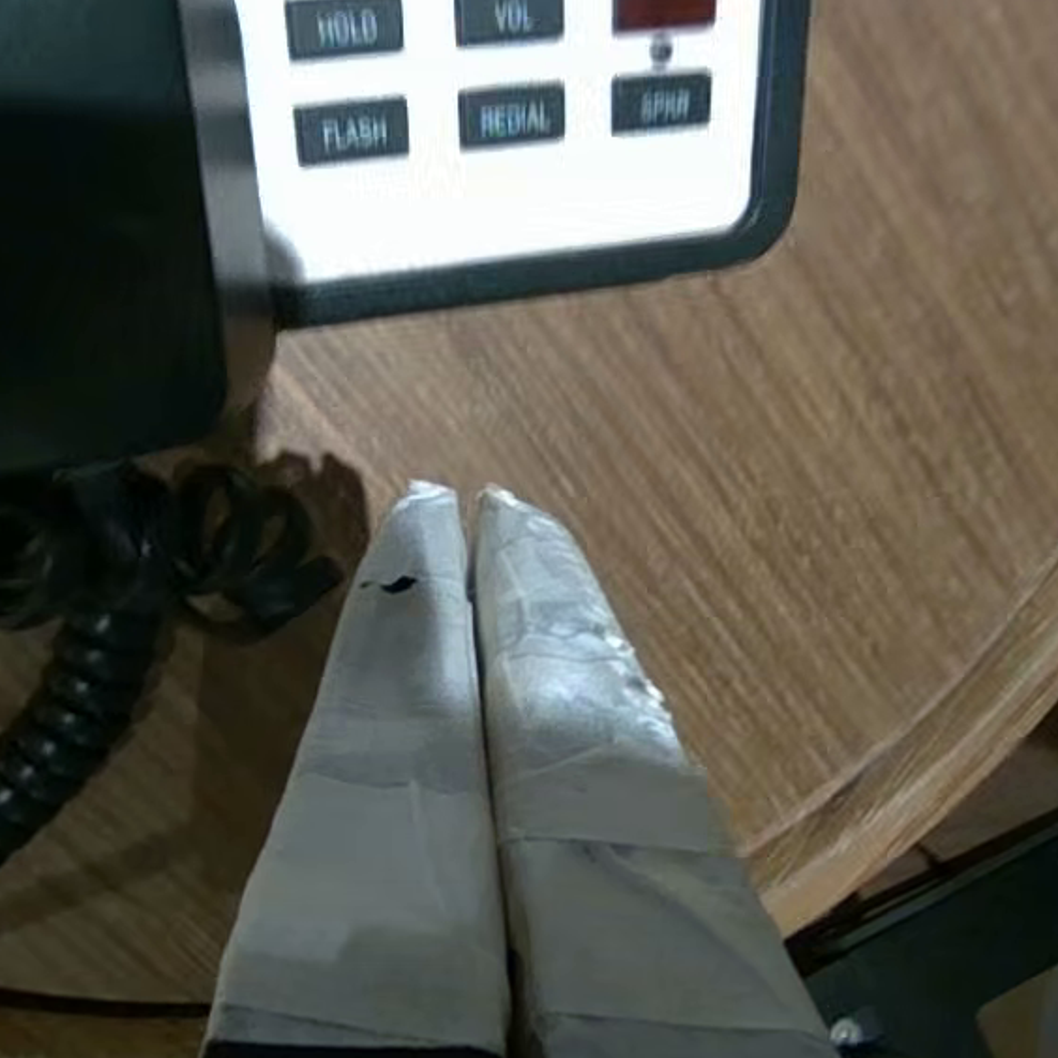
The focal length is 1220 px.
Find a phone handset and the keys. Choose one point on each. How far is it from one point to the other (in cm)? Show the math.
Phone handset: pixel (10, 179), depth ~ 10.3 cm
Keys: pixel (507, 17), depth ~ 14.7 cm
Offset across the image ~ 5.9 cm
Depth offset = 14.7 - 10.3 = 4.4 cm
Total distance = sqrt(offset across the image**2 + depth offset**2) = sqrt(5.9**2 + 4.4**2) = 7.4 cm
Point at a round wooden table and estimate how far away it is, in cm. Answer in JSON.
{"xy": [929, 368], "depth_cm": 22.1}
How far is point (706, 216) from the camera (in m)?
0.166
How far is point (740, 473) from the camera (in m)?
0.216
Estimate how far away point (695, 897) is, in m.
0.086
